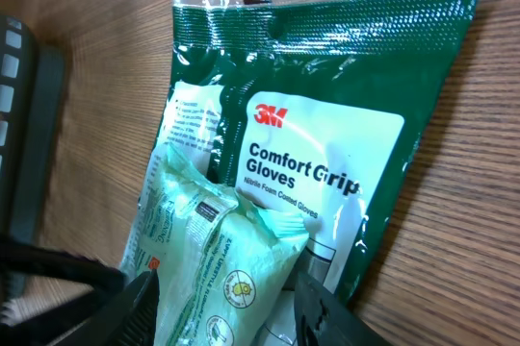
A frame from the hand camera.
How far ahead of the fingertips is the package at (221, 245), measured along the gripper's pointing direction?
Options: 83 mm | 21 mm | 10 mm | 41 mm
21 mm
